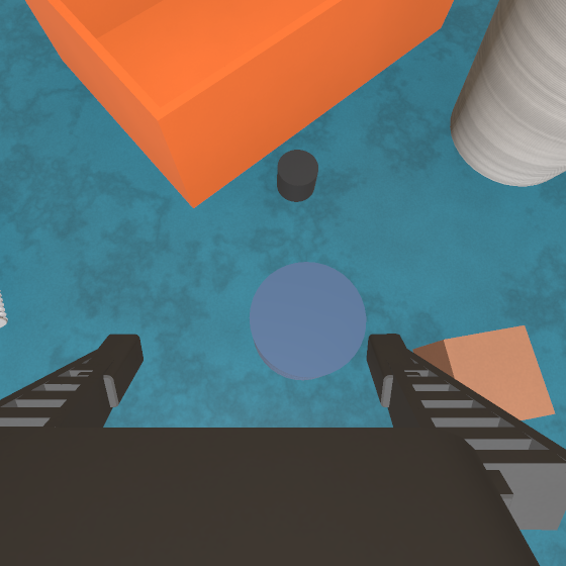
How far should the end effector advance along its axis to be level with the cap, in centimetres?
5.0 centimetres
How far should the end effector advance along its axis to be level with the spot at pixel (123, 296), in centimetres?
2.8 centimetres
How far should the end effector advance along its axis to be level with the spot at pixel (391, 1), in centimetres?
6.9 centimetres
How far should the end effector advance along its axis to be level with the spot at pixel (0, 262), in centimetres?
3.5 centimetres
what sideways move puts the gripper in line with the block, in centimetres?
right 7.5 centimetres
